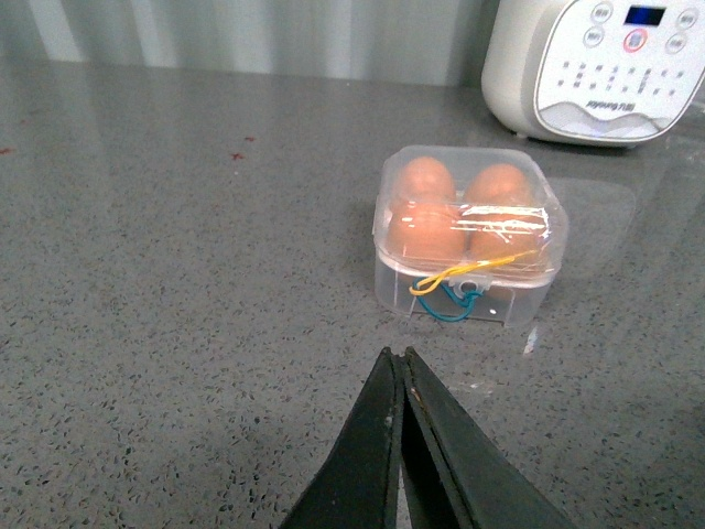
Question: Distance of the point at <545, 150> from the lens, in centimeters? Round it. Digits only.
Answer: 48

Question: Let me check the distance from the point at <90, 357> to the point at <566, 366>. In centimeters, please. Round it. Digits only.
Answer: 24

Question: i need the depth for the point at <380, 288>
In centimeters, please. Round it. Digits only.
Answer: 25

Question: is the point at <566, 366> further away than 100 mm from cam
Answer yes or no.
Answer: yes

